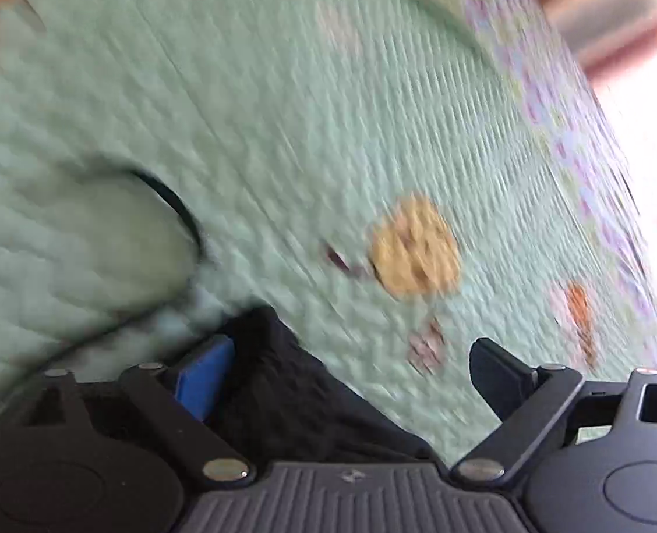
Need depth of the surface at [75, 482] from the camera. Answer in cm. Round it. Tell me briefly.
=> Approximately 5 centimetres.
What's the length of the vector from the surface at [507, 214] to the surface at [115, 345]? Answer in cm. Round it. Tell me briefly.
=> 35 centimetres or so.
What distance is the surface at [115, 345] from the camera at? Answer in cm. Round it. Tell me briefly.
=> About 16 centimetres from the camera.
